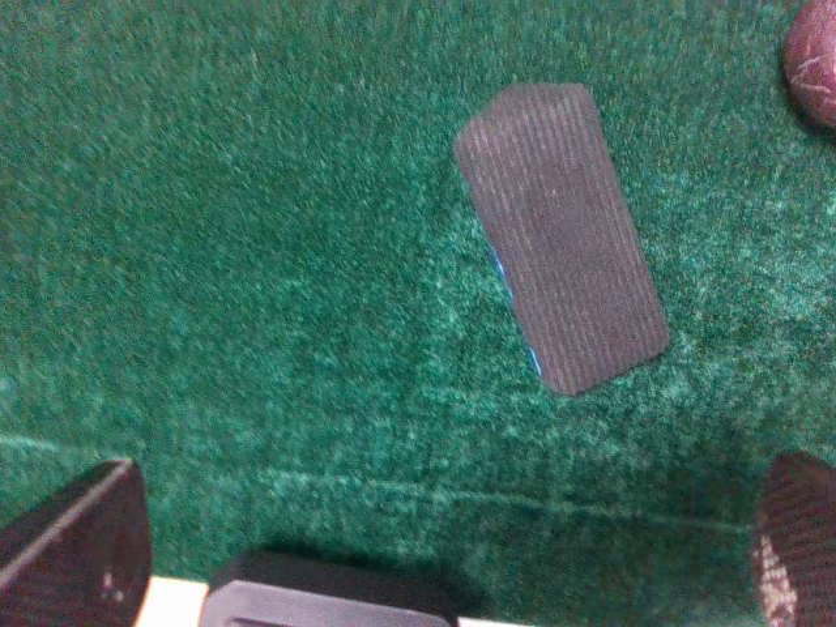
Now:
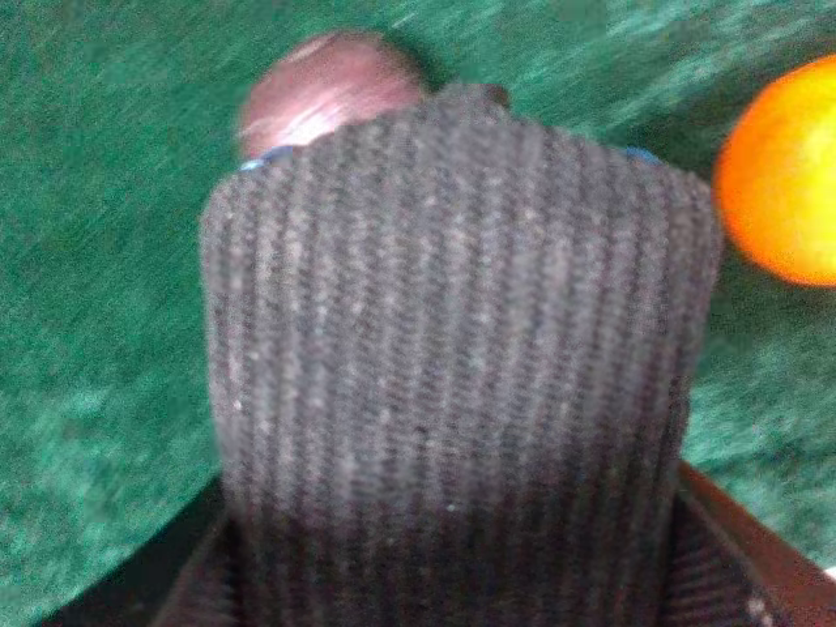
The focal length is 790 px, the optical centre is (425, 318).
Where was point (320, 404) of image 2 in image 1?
out of view
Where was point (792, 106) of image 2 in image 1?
out of view
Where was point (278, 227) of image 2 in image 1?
out of view
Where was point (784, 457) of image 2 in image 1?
out of view
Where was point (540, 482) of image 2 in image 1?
out of view
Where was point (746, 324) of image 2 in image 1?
out of view
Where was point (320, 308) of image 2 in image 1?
out of view
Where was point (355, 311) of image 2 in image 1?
out of view
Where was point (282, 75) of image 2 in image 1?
out of view
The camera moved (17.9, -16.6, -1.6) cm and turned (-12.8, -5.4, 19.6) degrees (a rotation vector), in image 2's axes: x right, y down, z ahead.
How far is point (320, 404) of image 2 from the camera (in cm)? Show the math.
In image 1: out of view, so can't triangulate
Estimated depth: about 8.2 cm
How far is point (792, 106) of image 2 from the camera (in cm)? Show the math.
In image 1: out of view, so can't triangulate
Estimated depth: about 25.0 cm
